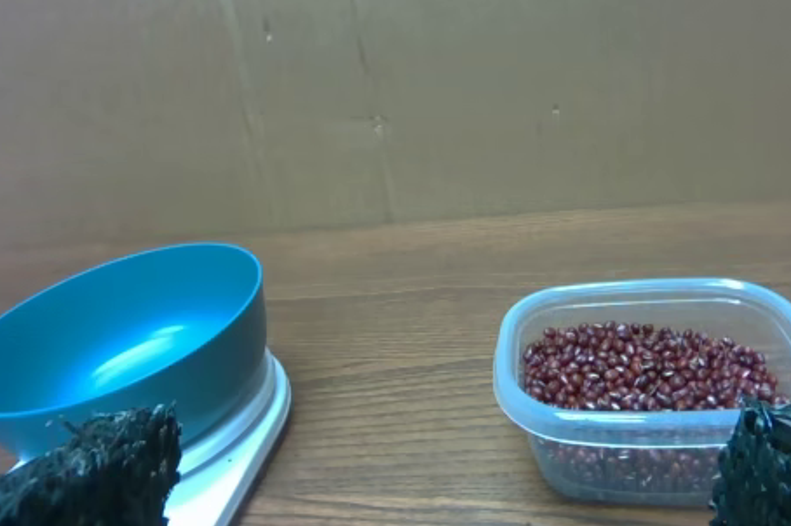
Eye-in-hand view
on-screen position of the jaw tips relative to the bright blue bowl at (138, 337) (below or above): Below.
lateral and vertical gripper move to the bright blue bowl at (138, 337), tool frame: 23 cm to the left, 16 cm down.
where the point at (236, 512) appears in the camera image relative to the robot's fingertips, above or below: Below.
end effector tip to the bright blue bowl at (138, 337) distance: 38 cm.
